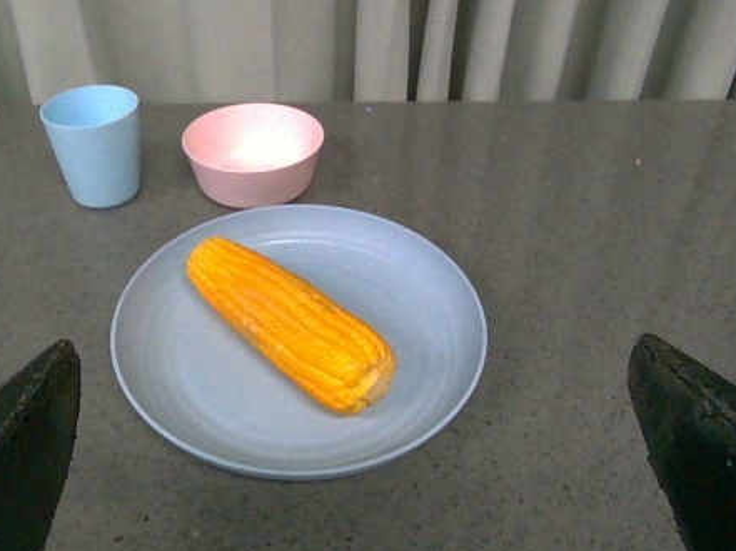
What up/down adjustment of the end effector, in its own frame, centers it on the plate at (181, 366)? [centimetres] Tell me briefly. Move 20.8 cm down.
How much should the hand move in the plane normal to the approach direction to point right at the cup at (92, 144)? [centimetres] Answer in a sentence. Move the gripper 16.5 cm to the left and 14.2 cm down.
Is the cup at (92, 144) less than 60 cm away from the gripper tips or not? Yes
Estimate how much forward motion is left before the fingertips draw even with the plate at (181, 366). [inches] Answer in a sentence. In the pointing direction, the distance still to close between the jaws and the plate at (181, 366) is 8.5 in.
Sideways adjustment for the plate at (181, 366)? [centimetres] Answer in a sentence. Centering the tool tip on the plate at (181, 366) calls for a sideways translation of 7.7 cm to the left.
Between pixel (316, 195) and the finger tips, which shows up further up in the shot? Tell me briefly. Pixel (316, 195) is further up in the shot.
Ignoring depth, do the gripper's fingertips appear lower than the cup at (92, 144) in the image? Yes.
